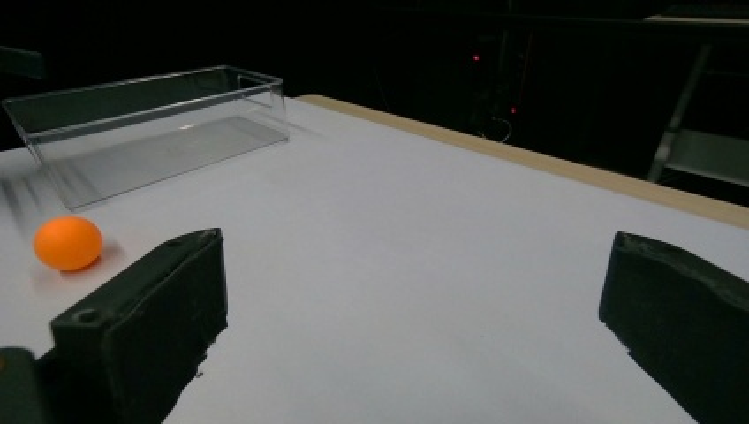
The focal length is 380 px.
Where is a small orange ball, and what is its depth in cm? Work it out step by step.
Position in the image: (69, 242)
Edges: (68, 216), (68, 271)
Apparent size = 271 - 216 = 55 px
Physical size ~ 3.9 cm
Depth = focal length * physical size / apparent size = 380 * 3.9 / 55 = 26.9 cm
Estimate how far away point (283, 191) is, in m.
0.384
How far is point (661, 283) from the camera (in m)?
0.063
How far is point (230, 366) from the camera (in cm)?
21.2
